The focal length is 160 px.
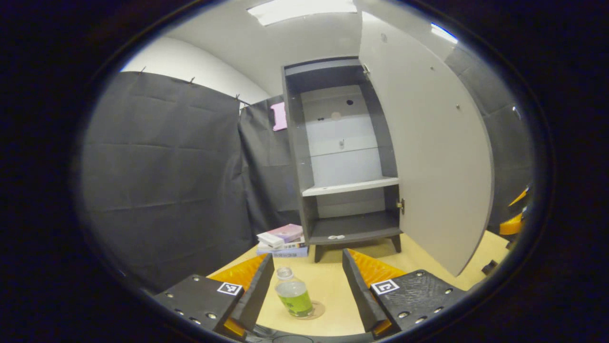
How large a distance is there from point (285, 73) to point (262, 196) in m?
0.999

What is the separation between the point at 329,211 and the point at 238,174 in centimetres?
84.6

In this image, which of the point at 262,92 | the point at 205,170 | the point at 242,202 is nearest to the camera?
the point at 205,170

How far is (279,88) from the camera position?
283.3 centimetres

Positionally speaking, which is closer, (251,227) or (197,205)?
(197,205)

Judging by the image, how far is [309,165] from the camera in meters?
0.726

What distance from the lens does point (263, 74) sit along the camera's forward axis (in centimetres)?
224.2

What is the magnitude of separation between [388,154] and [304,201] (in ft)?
1.437

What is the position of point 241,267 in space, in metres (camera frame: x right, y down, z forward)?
(-0.056, 0.095, 0.104)

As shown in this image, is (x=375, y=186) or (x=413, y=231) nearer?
(x=413, y=231)

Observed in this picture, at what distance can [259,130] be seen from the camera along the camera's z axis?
132.5 centimetres

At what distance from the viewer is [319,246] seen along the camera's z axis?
573mm

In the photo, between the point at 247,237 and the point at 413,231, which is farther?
the point at 247,237

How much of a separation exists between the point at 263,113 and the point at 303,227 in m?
1.311

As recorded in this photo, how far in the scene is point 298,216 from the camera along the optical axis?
43.70 inches

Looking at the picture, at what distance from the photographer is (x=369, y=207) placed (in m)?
0.731

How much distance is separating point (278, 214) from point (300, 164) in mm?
717

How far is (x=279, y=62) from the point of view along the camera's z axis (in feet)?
6.313

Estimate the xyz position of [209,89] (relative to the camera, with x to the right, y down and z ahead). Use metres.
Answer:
(-0.907, -0.918, 1.034)

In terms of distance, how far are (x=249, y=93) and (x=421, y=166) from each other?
9.057ft

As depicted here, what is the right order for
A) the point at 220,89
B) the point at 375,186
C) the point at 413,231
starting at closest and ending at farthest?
the point at 413,231, the point at 375,186, the point at 220,89

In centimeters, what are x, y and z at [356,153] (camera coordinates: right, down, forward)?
(26.9, -12.3, 74.4)

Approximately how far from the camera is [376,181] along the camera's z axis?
1.710ft
